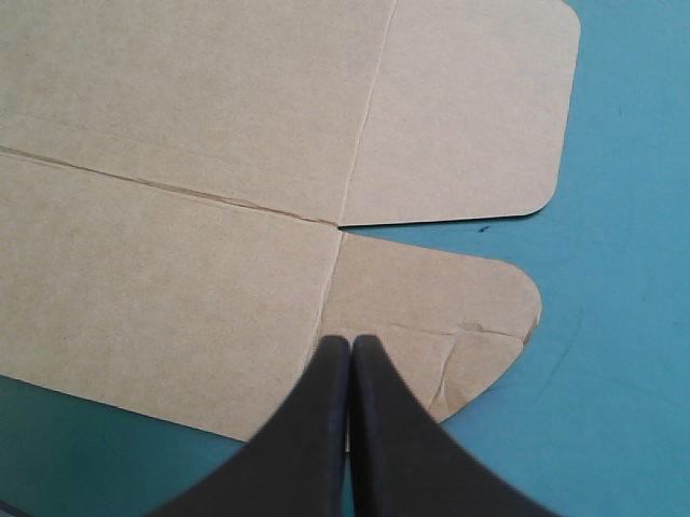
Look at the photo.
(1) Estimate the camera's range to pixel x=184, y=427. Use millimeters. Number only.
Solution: 218
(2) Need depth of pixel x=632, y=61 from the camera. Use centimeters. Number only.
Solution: 29.2
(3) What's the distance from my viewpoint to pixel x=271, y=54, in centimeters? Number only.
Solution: 29.0
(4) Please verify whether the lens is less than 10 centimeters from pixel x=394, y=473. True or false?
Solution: True
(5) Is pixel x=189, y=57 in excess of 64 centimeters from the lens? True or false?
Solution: False
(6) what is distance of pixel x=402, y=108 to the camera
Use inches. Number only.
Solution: 10.9
